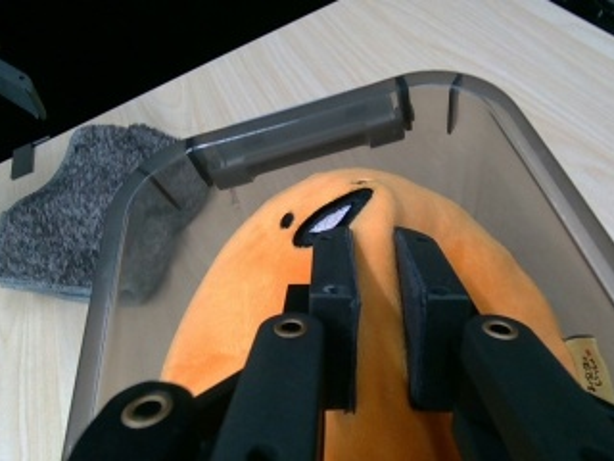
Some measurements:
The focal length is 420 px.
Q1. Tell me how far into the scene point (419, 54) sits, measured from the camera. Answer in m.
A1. 0.378 m

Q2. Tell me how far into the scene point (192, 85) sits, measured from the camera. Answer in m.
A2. 0.437 m

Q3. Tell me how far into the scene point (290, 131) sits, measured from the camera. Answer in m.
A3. 0.182 m

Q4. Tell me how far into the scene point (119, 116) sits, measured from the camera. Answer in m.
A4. 0.437 m

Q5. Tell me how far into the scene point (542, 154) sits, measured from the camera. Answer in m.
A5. 0.137 m

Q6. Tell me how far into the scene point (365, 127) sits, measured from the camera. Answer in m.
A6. 0.185 m

